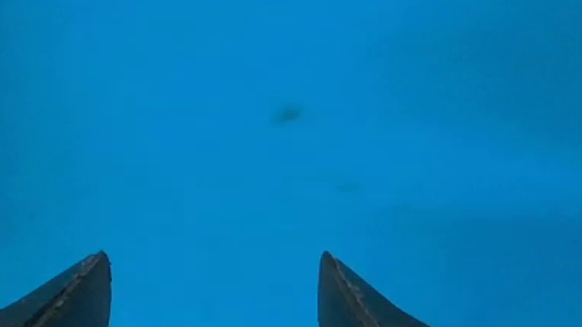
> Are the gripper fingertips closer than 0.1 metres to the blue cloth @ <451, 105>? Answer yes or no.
No.
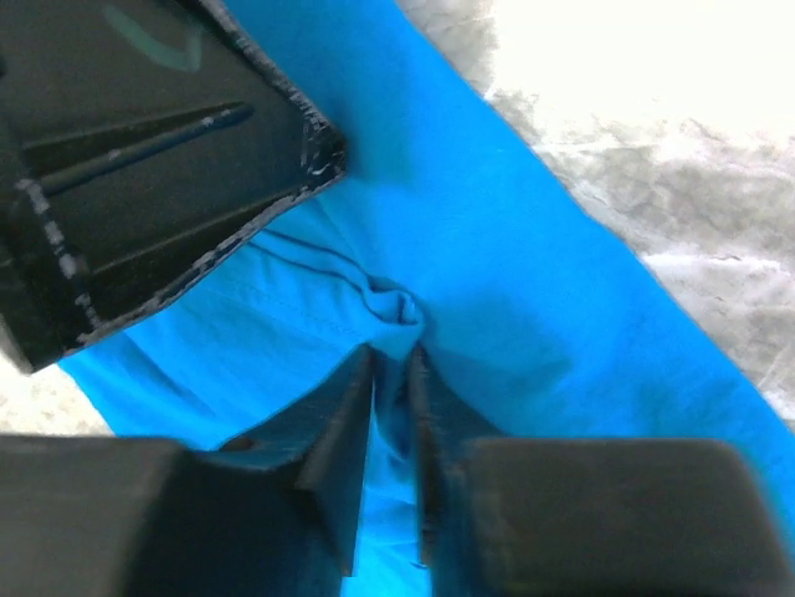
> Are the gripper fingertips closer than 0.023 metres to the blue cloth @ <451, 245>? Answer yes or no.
No.
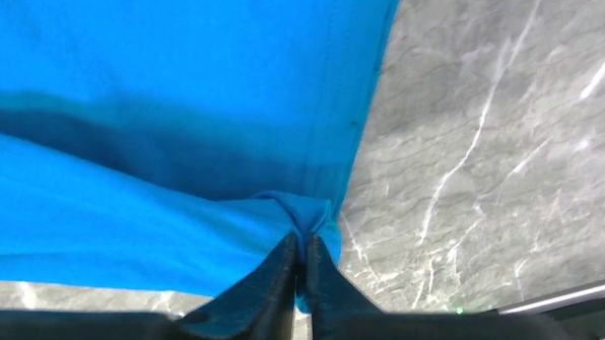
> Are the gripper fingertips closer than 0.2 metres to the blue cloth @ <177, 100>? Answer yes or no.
Yes.
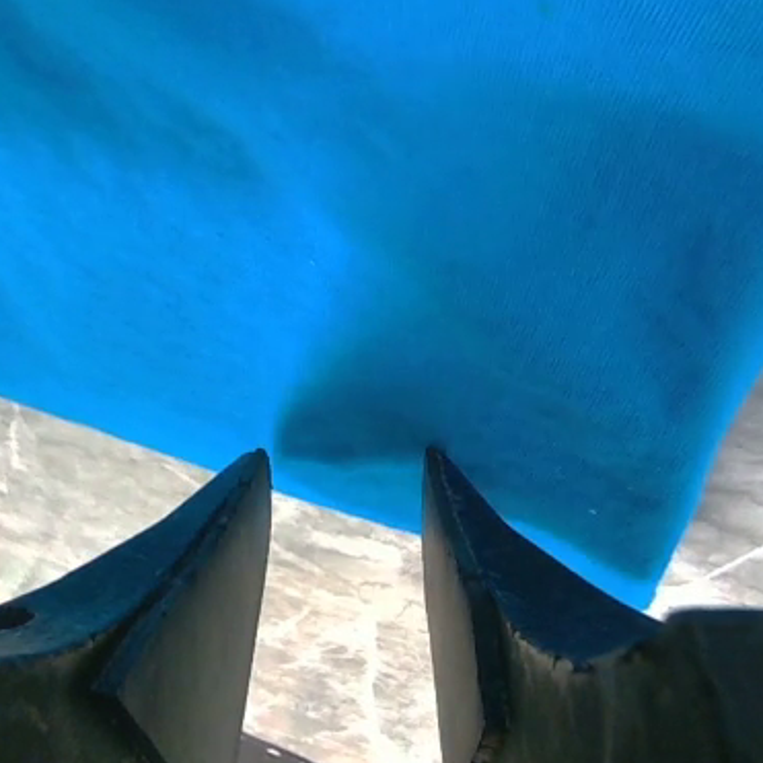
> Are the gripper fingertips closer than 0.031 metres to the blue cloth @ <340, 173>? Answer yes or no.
No.
